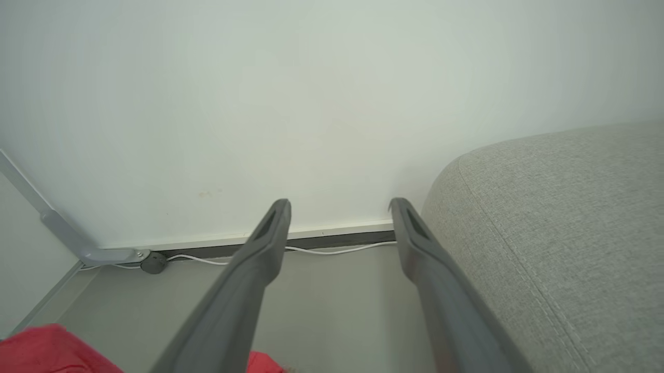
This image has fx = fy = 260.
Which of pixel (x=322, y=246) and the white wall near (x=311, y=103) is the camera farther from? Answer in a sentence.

That's pixel (x=322, y=246).

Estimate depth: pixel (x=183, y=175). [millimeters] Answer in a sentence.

Pixel (x=183, y=175) sits about 528 millimetres away.

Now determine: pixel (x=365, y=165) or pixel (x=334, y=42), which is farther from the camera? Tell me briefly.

Pixel (x=365, y=165), by depth.

